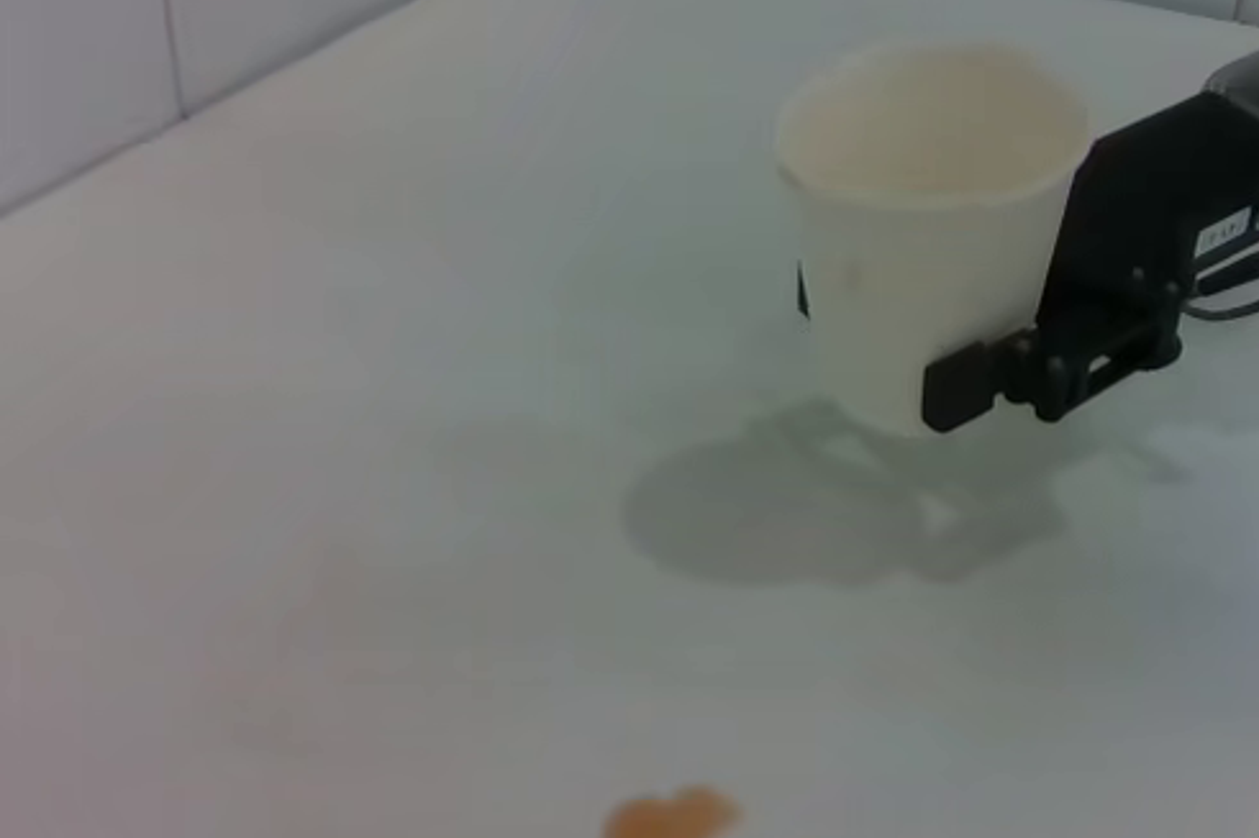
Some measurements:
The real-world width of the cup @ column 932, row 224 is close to seven centimetres.
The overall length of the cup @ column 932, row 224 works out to ten centimetres.
